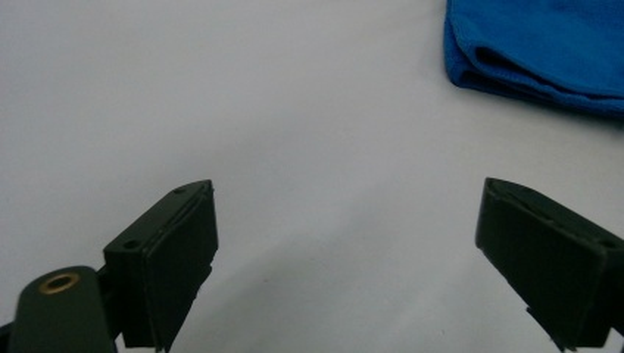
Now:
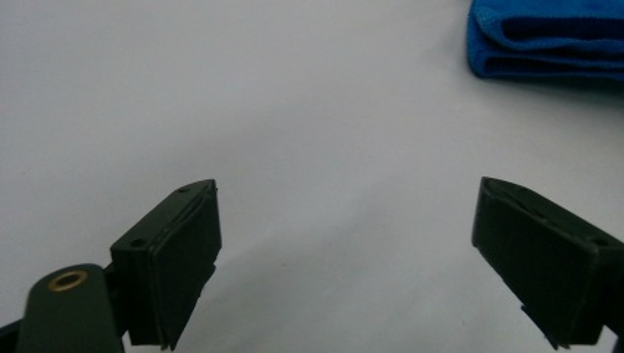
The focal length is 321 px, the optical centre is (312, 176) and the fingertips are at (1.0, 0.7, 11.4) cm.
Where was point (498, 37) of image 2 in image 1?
[472, 60]
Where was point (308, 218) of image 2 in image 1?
[302, 225]
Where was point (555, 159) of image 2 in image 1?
[534, 164]
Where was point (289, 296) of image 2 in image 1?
[286, 302]
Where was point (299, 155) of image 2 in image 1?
[290, 163]
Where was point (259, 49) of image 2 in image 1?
[248, 61]
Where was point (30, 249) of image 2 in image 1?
[24, 257]
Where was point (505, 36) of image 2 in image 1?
[477, 60]
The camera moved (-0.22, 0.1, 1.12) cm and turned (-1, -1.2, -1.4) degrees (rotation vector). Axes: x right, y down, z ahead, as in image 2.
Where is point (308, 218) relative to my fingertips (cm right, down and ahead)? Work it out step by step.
Same point in image 1: (302, 225)
Lens distortion: small
Corrected for the turn = (302, 225) rotated by (1, 1.2, 1.4) degrees = (308, 219)
Disparity in y = 219 - 218 = 1 px, too small to triangulate
Depth: about 14.2 cm
Right of the camera = (x - centre x) * depth / focal length = (308 - 312) * 14.2 / 321 = -0.2 cm
Down from the camera = (y - centre y) * depth / focal length = (218 - 176) * 14.2 / 321 = 1.9 cm
From the fingertips = (right, down, depth) - fingertips = (-0.2, 1.9, 14.2) - (1.0, 0.7, 11.4) = (-1.2, 1.2, 2.8) cm
Is that point where the fingertips would close? no
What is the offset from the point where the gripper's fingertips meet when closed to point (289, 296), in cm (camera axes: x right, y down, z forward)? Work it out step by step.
Same point in image 1: (286, 302)
Lens distortion: small
Corrected for the turn = (286, 302) rotated by (1, 1.2, 1.4) degrees = (290, 295)
Disparity in x = 290 - 289 = 1 px, too small to triangulate
Depth: about 12.2 cm
Right of the camera = (x - centre x) * depth / focal length = (289 - 312) * 12.2 / 321 = -0.9 cm
Down from the camera = (y - centre y) * depth / focal length = (296 - 176) * 12.2 / 321 = 4.6 cm
From the fingertips = (right, down, depth) - fingertips = (-0.9, 4.6, 12.2) - (1.0, 0.7, 11.4) = (-1.9, 3.9, 0.8) cm
Is that point where the fingertips would close? no
